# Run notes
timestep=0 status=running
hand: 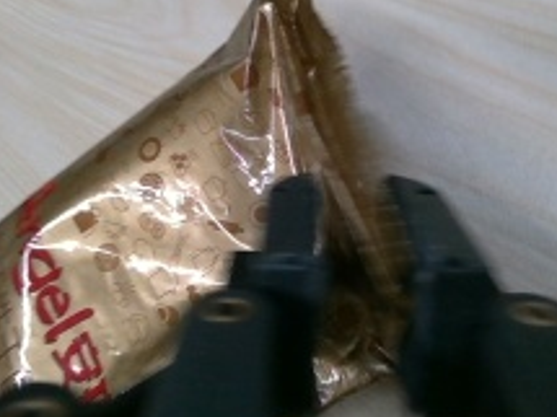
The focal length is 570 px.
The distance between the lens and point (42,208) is 11.4 centimetres.
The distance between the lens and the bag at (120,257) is 10.2 centimetres.
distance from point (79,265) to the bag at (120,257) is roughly 0.9 centimetres
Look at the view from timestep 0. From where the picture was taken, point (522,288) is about 11.7 centimetres away.
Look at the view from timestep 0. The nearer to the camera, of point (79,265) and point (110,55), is point (79,265).
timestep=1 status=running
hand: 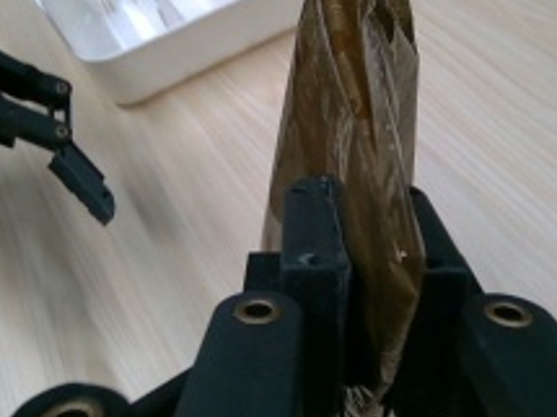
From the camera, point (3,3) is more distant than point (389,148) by 43.3 centimetres.
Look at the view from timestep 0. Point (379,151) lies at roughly 14.4 centimetres from the camera.
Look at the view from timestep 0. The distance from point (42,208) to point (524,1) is 12.7 centimetres.
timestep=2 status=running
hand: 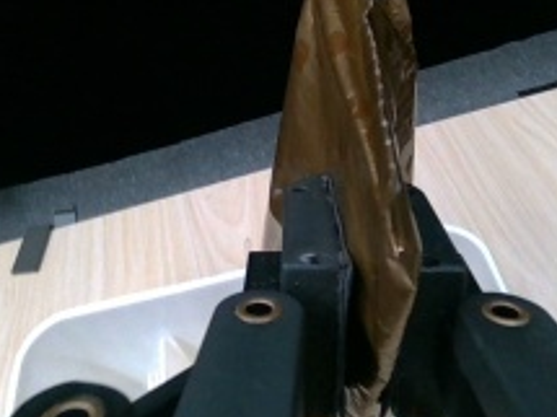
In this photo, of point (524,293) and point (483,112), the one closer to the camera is point (524,293).
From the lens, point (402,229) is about 7.5 centimetres away.
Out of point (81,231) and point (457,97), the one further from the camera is point (457,97).
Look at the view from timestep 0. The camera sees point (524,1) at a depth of 14.2 centimetres.
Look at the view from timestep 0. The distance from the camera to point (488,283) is 7.1 centimetres.
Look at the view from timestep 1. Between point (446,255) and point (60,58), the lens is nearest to point (446,255).
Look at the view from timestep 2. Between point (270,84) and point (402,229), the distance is 111.9 centimetres.
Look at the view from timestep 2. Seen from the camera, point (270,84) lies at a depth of 116.2 centimetres.
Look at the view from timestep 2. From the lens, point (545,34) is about 129.8 centimetres away.
